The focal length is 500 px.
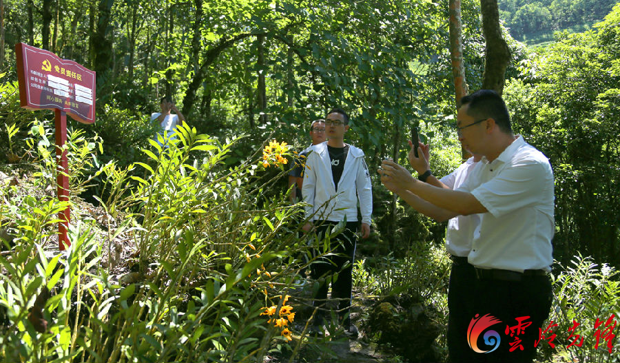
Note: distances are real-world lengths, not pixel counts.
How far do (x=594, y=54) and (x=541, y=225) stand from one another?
9.59m

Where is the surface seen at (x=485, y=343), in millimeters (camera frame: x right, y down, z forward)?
(867, 800, 2484)

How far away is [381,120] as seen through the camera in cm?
789

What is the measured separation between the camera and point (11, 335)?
132 centimetres

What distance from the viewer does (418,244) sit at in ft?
20.2

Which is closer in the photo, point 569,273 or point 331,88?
point 569,273

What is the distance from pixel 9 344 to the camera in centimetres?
134

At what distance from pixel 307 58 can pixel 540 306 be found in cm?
591

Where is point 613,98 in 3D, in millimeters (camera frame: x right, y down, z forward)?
(5585, -1534, 9250)

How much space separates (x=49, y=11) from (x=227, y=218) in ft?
34.3

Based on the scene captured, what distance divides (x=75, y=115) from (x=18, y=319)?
8.38 feet

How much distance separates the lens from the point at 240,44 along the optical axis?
28.6ft

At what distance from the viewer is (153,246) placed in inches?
107

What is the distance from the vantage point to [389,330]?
4.19 m

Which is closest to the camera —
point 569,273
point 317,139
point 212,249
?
point 212,249

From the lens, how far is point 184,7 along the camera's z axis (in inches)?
366

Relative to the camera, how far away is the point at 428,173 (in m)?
2.82

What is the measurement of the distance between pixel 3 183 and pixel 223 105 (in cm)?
1332

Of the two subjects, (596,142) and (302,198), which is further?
(596,142)

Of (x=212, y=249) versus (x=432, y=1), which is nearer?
(x=212, y=249)

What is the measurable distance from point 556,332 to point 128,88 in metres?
10.7

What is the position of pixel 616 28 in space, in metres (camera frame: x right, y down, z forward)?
(6.27, -3.13, 10.27)

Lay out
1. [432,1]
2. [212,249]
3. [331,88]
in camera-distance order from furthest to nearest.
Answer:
[432,1] > [331,88] > [212,249]
